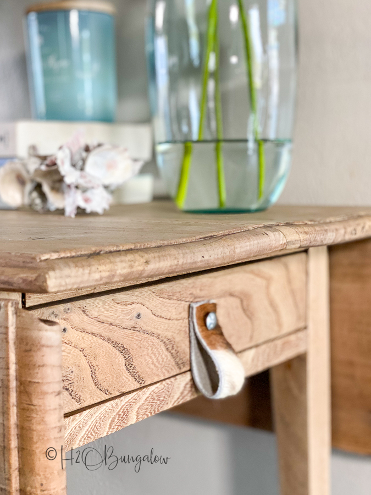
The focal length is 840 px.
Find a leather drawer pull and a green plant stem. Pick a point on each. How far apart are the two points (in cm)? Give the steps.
Leather drawer pull: at (212, 355), depth ≈ 61.1 cm
Green plant stem: at (219, 124), depth ≈ 78.3 cm
Gap in the image plane ≈ 19.3 cm
Depth gap = 78.3 − 61.1 = 17.2 cm
Distance = √(gap in the image plane² + depth gap²) = √(19.3² + 17.2²) = 25.9 cm
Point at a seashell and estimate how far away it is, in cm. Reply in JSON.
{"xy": [111, 165], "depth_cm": 80.8}
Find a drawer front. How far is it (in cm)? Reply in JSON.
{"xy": [160, 325], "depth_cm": 59.8}
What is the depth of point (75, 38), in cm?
98.3
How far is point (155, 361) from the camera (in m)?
0.596
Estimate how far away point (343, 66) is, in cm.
92.1
